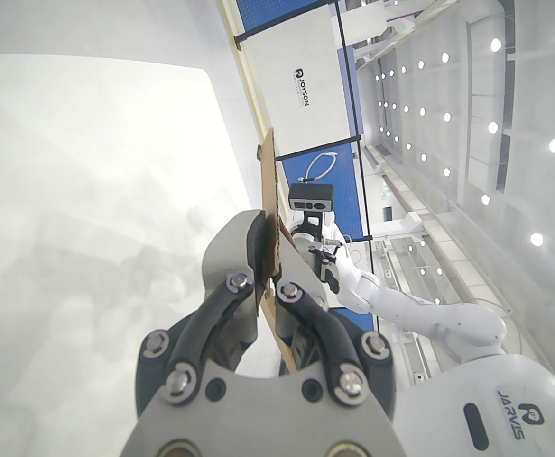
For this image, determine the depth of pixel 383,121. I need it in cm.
664.5 cm.
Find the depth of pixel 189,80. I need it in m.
0.483 m.
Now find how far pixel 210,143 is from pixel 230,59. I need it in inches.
93.5 in.
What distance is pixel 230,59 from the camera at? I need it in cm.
230.4 cm.
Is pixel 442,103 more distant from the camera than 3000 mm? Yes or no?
Yes.
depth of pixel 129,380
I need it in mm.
262 mm.
